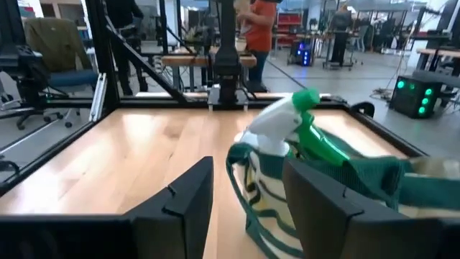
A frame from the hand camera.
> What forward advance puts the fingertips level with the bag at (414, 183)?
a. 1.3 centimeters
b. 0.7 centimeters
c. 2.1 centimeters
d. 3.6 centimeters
d
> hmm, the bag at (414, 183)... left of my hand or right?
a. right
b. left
a
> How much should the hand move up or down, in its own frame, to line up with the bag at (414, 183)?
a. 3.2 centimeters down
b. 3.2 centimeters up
a
